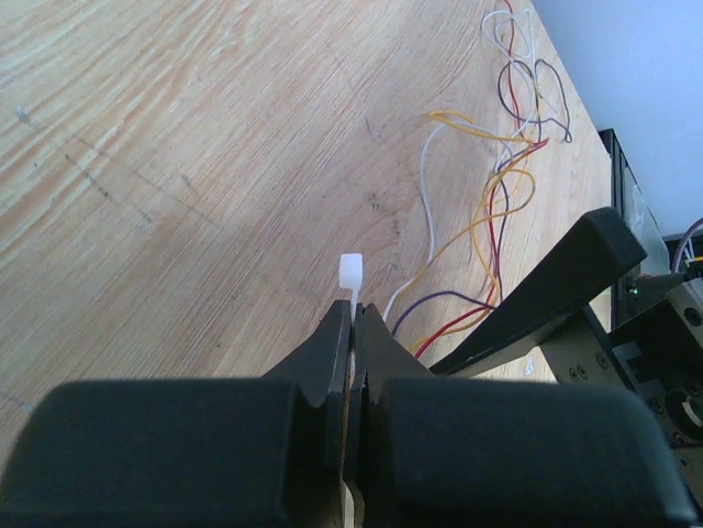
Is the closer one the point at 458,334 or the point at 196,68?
the point at 196,68

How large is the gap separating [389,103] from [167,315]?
0.601 feet

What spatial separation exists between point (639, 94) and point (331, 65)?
0.61 metres

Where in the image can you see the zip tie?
(349,272)

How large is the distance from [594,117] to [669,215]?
0.26m

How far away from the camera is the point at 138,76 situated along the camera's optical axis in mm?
152

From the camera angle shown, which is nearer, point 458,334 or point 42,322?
point 42,322

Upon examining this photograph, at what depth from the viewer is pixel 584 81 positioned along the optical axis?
63.7 cm

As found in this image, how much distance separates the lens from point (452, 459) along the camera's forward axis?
31mm

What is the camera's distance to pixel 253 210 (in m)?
0.17

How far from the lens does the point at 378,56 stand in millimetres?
262

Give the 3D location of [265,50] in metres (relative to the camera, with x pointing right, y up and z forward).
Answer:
(-0.040, 0.099, 0.197)

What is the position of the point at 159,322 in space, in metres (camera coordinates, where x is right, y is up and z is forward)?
(-0.063, -0.019, 0.140)

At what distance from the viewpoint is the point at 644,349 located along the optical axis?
0.17 metres

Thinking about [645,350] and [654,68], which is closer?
[645,350]

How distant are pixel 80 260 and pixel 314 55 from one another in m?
0.15

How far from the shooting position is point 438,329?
0.25 metres

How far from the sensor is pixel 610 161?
63.5 centimetres
